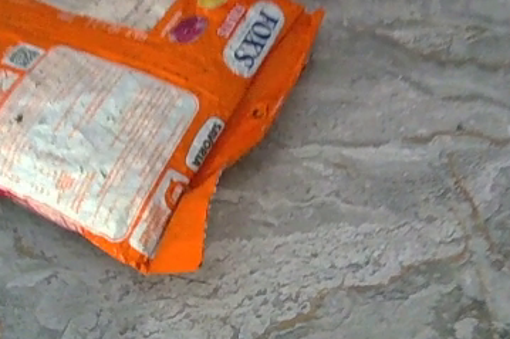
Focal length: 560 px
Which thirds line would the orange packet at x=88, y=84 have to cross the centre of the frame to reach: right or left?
right

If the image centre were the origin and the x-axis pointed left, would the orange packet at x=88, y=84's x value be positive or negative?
positive

